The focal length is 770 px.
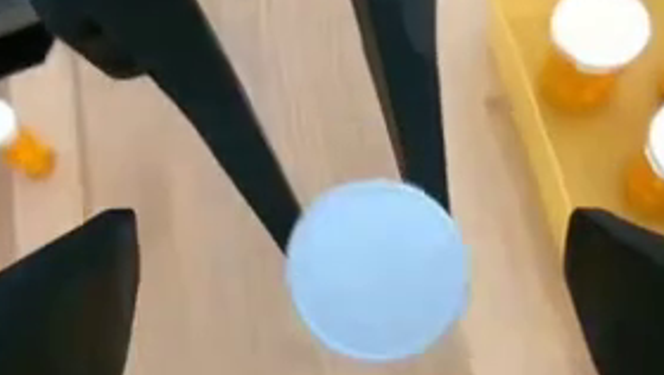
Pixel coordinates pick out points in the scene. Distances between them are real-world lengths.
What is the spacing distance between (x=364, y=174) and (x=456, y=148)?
5.3cm

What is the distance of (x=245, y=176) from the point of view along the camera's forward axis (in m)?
0.15

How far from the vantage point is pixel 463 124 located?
437 mm

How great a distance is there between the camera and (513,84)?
1.332 ft

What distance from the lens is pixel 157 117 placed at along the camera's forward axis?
453mm

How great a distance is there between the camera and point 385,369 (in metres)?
0.40

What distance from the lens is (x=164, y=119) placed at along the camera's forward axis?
45.3 centimetres

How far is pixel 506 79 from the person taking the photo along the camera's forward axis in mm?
430

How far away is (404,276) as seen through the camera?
0.11m

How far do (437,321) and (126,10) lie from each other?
0.08 meters

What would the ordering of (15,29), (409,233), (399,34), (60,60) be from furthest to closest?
1. (60,60)
2. (15,29)
3. (399,34)
4. (409,233)

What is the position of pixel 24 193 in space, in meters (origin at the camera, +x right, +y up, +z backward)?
(-0.183, -0.003, -0.445)

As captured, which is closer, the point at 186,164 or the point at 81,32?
the point at 81,32

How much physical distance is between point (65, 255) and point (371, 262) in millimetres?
44

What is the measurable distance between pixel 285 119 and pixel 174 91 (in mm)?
297

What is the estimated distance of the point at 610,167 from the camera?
422 millimetres

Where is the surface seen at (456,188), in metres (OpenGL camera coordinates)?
(0.067, 0.000, -0.426)

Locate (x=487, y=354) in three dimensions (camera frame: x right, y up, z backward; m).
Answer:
(0.076, -0.082, -0.399)

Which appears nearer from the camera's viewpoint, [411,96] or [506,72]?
[411,96]

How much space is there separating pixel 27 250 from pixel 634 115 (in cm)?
34.9

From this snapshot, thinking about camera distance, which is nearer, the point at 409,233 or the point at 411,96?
the point at 409,233

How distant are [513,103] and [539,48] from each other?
0.153ft

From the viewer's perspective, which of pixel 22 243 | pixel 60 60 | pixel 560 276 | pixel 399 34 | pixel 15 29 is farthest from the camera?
pixel 60 60
